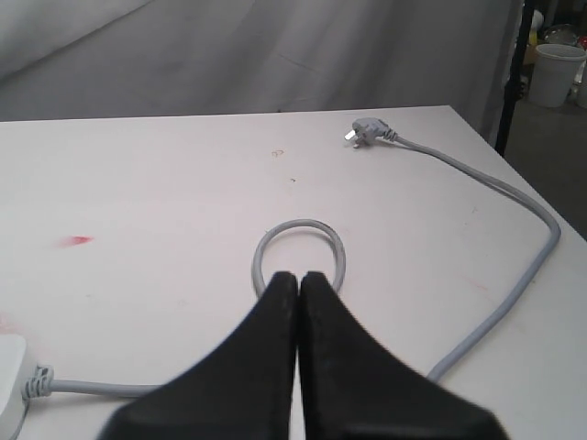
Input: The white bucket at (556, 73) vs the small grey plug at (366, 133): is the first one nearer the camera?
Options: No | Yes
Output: No
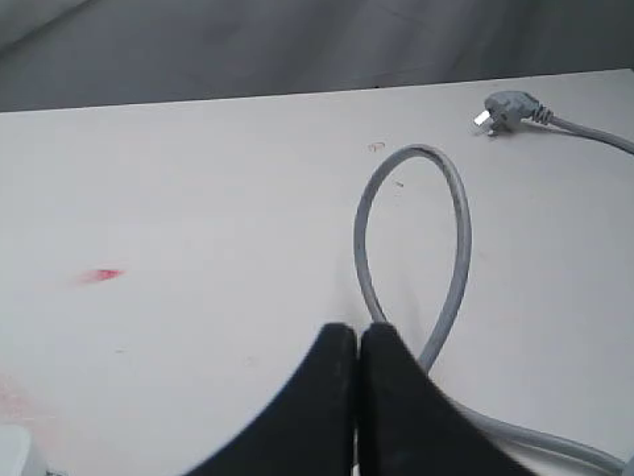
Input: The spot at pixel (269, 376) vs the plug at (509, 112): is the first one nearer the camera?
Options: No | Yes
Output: Yes
